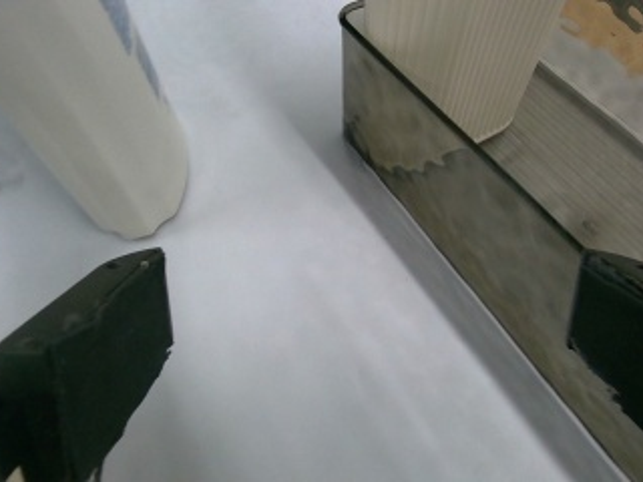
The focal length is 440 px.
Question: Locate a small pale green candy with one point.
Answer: not visible

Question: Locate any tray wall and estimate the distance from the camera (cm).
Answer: (467, 231), 19 cm

